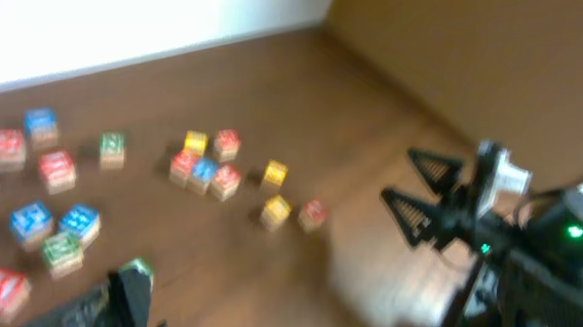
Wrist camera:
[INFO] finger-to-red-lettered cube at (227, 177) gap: 0.45 metres.
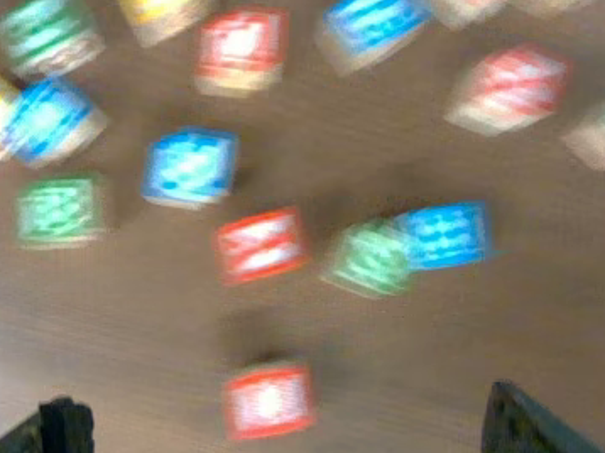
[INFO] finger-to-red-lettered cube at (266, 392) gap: 0.19 metres.
